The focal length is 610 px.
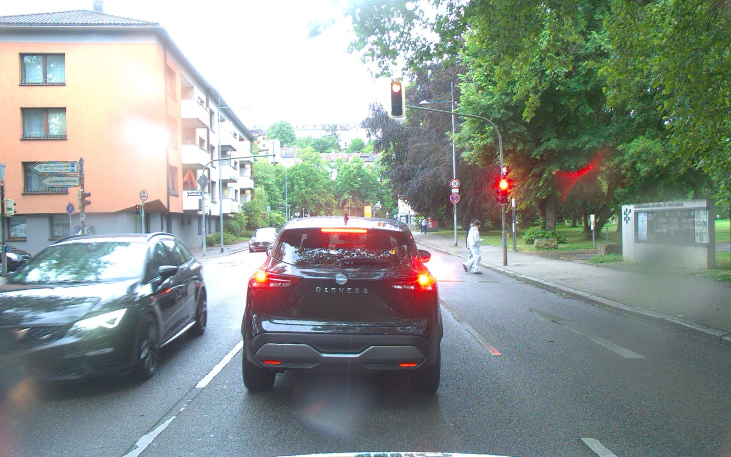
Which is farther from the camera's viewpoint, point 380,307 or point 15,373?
point 15,373

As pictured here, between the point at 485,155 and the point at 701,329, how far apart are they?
84.9 feet

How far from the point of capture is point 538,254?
2761 centimetres

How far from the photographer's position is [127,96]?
33220mm

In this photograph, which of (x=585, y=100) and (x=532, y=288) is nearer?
(x=532, y=288)

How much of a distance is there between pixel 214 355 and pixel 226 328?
2160mm

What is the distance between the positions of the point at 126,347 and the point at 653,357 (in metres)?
5.98

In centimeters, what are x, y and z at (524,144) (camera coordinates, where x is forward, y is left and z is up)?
(3289, -817, 407)

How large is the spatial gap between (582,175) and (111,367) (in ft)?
101

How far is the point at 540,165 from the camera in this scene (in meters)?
33.7

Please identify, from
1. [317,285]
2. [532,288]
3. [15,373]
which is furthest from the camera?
[532,288]

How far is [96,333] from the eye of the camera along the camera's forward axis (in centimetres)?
594

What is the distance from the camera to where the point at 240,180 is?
65218 mm

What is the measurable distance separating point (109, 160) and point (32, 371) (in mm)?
29957

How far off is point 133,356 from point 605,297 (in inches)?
389

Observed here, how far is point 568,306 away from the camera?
1226 centimetres

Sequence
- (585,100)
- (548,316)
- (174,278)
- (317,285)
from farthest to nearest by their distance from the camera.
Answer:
1. (585,100)
2. (548,316)
3. (174,278)
4. (317,285)

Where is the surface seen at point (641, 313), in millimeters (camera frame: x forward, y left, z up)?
(10973, -4819, -1514)

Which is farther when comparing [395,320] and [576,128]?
[576,128]

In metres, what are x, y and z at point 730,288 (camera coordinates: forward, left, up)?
(12.59, -7.35, -1.25)

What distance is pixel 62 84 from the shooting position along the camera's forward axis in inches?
1308

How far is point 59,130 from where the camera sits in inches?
1313

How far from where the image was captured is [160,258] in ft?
24.3
